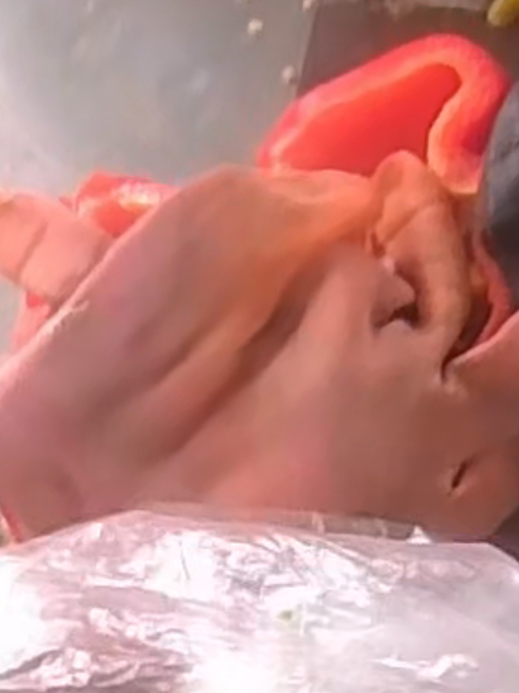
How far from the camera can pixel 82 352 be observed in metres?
0.302

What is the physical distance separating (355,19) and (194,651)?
257 millimetres

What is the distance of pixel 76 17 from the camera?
42.3 cm

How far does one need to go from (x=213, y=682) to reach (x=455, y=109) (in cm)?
19.3

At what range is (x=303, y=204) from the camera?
0.300 metres

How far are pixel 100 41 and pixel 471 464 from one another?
0.675ft

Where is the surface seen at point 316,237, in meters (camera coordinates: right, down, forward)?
(0.014, -0.026, 0.299)

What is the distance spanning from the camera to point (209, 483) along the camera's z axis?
0.298m

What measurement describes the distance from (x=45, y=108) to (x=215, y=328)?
5.79 inches

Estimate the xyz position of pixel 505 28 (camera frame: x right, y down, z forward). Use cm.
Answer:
(8.0, -10.3, 39.4)

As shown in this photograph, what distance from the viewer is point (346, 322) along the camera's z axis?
29.0cm

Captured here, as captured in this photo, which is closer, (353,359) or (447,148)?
(353,359)

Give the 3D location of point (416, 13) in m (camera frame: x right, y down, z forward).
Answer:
(0.052, -0.109, 0.404)

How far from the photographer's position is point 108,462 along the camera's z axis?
0.307 metres

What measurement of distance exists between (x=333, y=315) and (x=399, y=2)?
159 mm

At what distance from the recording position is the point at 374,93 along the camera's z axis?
0.349 metres

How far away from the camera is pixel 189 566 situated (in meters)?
0.229

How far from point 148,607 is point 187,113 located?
8.74 inches

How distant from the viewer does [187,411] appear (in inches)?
11.78
